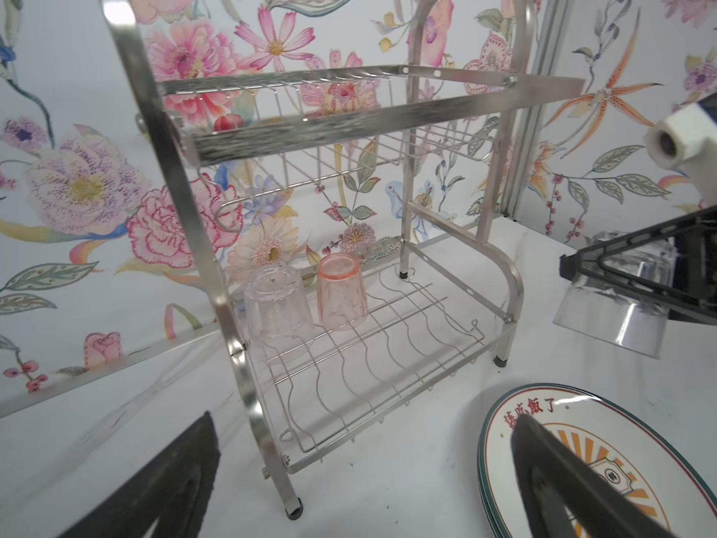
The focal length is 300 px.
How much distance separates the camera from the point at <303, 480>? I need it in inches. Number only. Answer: 12.8
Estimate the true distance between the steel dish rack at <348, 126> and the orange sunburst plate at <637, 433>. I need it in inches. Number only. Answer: 16.3
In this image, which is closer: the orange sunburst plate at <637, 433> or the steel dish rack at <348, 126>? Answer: steel dish rack
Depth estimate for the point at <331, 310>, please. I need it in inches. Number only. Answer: 15.8
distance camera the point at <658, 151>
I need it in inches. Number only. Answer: 8.8
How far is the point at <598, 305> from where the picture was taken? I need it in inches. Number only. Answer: 8.1
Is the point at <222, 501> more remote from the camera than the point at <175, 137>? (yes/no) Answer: Yes.
